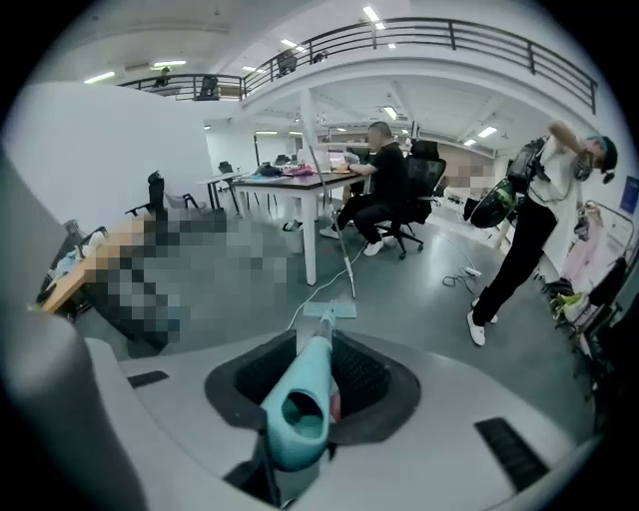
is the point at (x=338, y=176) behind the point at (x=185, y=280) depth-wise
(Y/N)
N
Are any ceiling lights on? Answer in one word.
Yes
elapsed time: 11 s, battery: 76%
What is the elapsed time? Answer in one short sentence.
The elapsed time is 11 s.
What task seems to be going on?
Holding a teal, mop-like tool
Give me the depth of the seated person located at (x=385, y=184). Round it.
43 inches
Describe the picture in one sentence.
A fisheye view of an office-like room shows a gripper with a teal tool in front, a man seated at a table, and another person standing on the right.
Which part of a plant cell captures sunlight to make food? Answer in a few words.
The chloroplast
